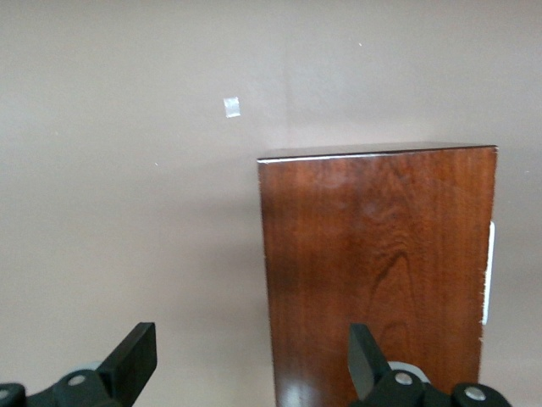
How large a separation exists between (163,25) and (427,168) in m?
0.462

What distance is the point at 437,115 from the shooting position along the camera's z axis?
0.536 m

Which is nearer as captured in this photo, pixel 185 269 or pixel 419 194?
pixel 419 194

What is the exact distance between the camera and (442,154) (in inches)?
13.64

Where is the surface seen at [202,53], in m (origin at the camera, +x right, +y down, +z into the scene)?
(-0.116, -0.251, 0.534)

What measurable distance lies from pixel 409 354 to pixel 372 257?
0.136 metres

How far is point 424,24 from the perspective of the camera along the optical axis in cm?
50.8

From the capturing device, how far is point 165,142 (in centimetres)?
56.8

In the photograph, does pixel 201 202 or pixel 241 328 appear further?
pixel 241 328

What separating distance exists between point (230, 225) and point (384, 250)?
300 millimetres

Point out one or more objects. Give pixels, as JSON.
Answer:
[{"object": "handle", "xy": [489, 272]}]

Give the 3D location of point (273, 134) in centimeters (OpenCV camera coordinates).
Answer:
(-0.1, -12.3, 55.6)

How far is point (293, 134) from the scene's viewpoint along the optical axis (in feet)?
1.820

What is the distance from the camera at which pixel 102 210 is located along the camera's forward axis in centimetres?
59.9

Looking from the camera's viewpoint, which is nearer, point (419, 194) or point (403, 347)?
point (419, 194)

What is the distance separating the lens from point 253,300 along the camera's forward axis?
62.2 centimetres

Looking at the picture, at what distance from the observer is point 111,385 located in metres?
0.114

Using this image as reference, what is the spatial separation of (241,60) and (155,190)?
26.8 centimetres
